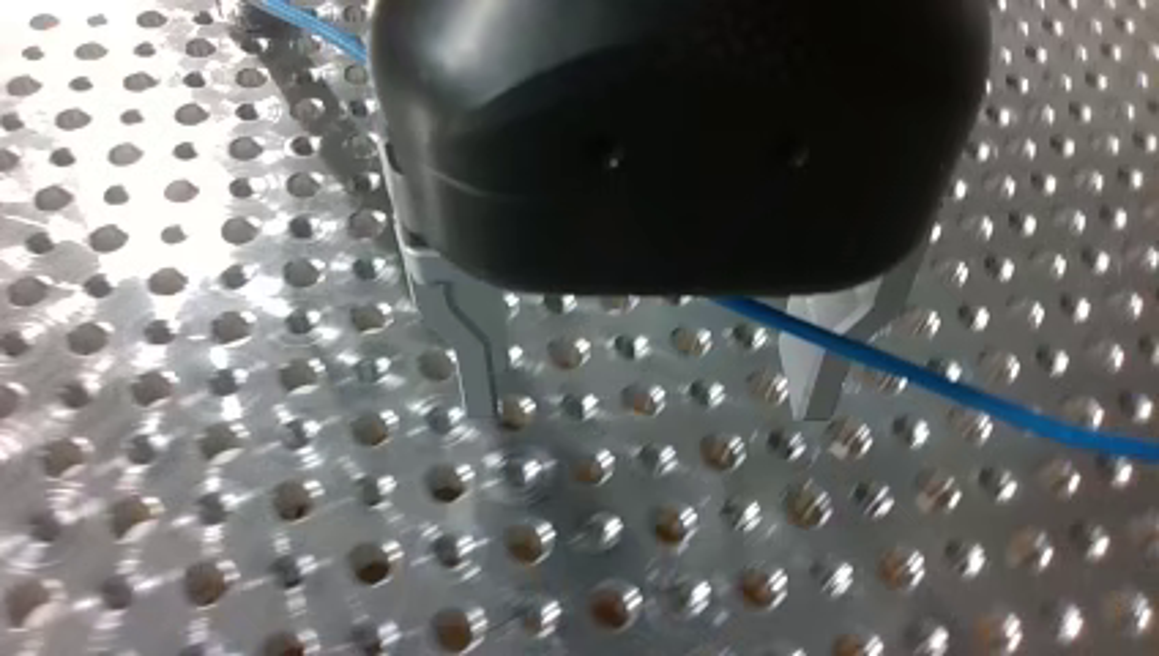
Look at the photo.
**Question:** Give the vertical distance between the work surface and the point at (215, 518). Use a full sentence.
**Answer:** Relative to the work surface, the height of the point at (215, 518) is 0.0 cm.

